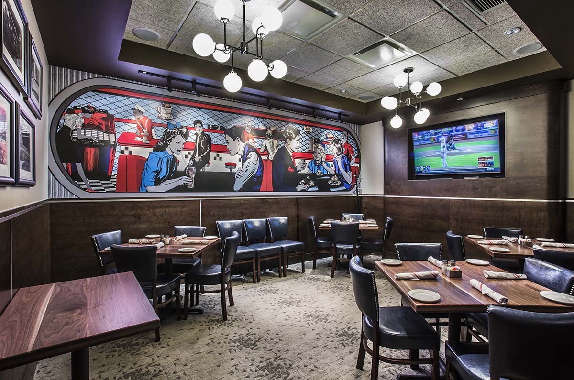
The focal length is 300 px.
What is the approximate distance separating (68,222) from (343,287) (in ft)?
13.1

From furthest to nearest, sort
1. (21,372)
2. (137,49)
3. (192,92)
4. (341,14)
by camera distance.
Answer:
(192,92) → (137,49) → (341,14) → (21,372)

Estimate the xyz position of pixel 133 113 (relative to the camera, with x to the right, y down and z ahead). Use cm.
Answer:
(-228, -114, 444)

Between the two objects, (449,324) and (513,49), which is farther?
(513,49)

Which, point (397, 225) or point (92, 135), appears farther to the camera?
point (397, 225)

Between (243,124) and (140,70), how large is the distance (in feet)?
6.31

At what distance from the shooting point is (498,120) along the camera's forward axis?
507 centimetres

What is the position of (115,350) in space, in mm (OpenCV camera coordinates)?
(-1597, 1493, 2770)

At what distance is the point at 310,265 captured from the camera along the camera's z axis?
600 cm

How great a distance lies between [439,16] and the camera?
330 centimetres

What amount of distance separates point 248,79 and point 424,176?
4.02 m

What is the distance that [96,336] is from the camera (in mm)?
1251

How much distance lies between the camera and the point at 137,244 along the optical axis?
11.9 feet

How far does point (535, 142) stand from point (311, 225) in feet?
12.6

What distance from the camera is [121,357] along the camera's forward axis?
8.70 ft

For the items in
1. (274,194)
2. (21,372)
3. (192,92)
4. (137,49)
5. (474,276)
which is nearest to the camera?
(21,372)

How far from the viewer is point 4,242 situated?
1.72 metres

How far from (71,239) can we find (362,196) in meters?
5.81

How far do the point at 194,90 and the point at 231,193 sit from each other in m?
1.85

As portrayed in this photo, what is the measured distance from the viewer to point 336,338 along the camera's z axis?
3.02 metres

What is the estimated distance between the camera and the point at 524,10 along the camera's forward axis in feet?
8.91

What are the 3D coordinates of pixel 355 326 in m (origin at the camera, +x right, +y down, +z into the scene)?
(0.75, 1.50, 3.28)

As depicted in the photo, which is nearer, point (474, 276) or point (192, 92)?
point (474, 276)
